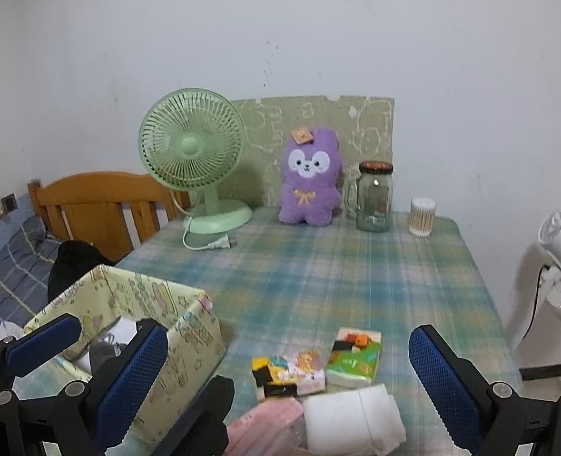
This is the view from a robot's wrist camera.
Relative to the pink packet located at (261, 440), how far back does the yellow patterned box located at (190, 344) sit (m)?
0.053m.

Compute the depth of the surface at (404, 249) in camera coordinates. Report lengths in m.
0.533m.

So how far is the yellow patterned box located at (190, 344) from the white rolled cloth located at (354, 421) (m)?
0.174m.

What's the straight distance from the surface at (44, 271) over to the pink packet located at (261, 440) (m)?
1.051m.

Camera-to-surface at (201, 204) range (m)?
0.756m.

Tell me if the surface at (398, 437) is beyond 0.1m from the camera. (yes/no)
Yes.

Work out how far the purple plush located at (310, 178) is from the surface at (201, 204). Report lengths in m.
0.310m.

